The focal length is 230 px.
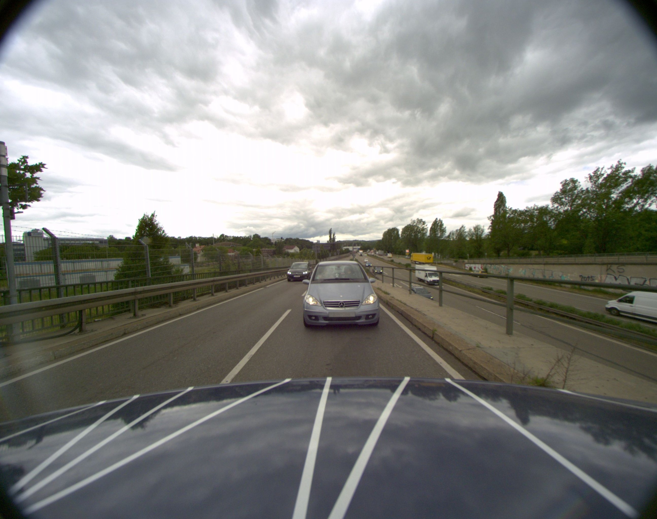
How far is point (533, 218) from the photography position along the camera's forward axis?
49411 mm

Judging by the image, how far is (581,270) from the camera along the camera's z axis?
32.1 m

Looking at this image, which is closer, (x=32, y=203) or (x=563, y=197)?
(x=32, y=203)

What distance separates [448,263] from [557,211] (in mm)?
27222

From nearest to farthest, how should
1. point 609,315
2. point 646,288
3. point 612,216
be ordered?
point 609,315
point 646,288
point 612,216

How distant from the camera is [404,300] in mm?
8375

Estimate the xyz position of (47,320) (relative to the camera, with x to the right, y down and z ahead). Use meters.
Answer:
(-5.16, 1.07, 4.22)

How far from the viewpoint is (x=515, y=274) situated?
145ft

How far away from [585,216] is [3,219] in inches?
2816

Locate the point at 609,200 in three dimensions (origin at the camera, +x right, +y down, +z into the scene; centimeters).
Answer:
(4818, -1055, 3978)

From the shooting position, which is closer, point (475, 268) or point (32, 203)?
point (32, 203)

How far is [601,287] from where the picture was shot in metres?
29.8

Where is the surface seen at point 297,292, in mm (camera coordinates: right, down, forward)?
(-1783, 1667, 12816)

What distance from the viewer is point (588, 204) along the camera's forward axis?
1608 inches

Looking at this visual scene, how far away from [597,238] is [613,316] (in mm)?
34743

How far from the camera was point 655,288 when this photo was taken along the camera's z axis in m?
24.6

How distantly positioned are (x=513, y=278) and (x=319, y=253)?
160ft

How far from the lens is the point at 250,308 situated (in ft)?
28.3

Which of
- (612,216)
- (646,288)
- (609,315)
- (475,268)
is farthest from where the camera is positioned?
(475,268)

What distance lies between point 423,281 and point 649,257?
2745 centimetres

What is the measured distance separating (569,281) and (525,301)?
59.5 ft

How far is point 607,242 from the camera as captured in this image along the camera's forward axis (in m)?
47.3

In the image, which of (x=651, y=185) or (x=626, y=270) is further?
(x=651, y=185)
